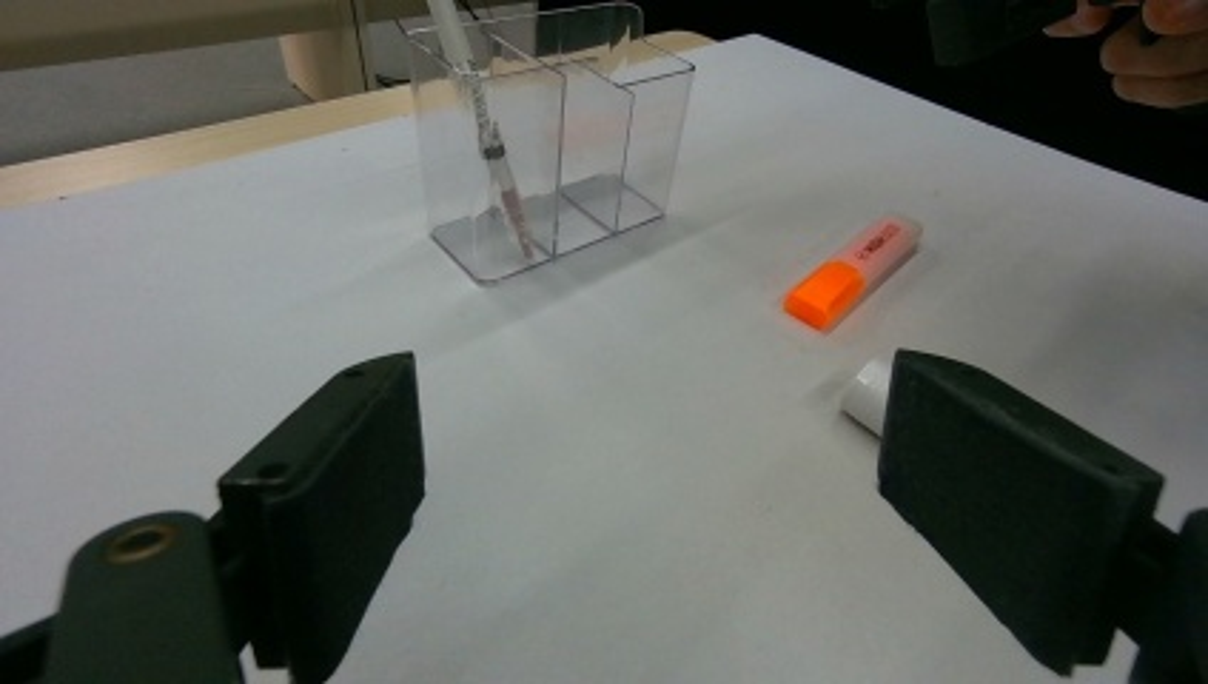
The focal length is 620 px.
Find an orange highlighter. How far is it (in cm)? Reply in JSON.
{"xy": [861, 263], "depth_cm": 32.5}
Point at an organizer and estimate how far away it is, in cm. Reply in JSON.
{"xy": [579, 92], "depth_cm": 26.5}
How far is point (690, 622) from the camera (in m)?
0.19
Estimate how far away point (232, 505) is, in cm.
6.3
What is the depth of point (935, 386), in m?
0.08
